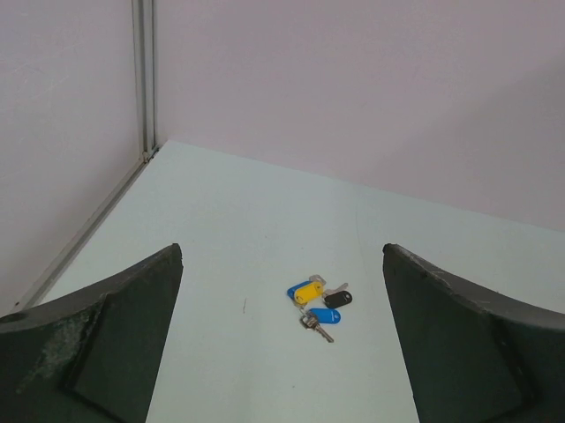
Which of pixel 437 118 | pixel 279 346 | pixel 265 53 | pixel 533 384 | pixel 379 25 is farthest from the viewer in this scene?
pixel 437 118

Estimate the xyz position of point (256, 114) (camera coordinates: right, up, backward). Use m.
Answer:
(-0.060, 0.206, -0.706)

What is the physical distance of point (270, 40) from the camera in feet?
2.03

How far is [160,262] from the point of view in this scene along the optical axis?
12.5 centimetres

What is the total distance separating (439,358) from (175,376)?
35.9 cm

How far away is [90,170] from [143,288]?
541 mm

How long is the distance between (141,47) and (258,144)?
28.4 centimetres

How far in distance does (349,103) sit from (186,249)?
414 mm

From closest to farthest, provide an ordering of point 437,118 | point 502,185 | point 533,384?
point 533,384
point 437,118
point 502,185

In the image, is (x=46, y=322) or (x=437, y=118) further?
(x=437, y=118)

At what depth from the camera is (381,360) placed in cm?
45.4

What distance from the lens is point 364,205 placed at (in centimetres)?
72.4

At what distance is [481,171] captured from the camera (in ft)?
2.40

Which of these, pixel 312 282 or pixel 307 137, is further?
pixel 307 137

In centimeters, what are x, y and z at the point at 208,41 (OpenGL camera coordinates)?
(-14.1, 31.8, -63.1)

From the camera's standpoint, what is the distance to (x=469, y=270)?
0.64 m

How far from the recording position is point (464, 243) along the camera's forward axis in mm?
696

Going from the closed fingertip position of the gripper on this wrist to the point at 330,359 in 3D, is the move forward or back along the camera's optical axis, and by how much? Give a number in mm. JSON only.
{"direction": "forward", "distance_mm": 290}

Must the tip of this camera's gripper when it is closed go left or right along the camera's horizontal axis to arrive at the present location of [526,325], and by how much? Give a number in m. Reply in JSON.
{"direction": "right", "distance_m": 0.049}

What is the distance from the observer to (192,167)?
699mm

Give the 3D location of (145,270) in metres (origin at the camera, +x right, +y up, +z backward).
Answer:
(-0.046, -0.019, -0.113)

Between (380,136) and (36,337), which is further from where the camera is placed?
(380,136)

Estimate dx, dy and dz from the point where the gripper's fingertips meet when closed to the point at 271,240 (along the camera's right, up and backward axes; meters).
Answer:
(-0.022, -0.026, -0.438)

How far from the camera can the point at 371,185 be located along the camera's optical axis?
30.70 inches

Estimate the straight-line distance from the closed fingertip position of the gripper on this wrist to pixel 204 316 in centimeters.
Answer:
33.7

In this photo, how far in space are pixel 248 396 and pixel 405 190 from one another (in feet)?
1.86
